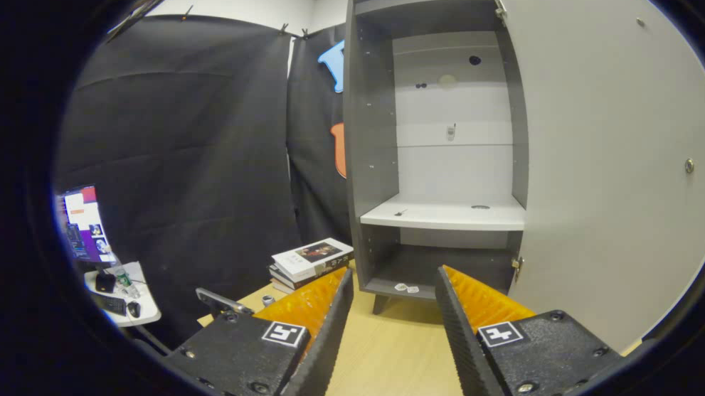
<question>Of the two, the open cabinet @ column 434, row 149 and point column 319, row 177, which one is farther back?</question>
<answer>point column 319, row 177</answer>
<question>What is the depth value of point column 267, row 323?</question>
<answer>about 3.0 inches</answer>
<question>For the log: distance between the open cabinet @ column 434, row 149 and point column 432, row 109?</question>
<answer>about 5.6 inches</answer>
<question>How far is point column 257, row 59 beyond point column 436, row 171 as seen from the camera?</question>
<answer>about 12.7 inches</answer>
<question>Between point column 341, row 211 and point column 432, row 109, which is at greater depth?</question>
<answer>point column 341, row 211</answer>
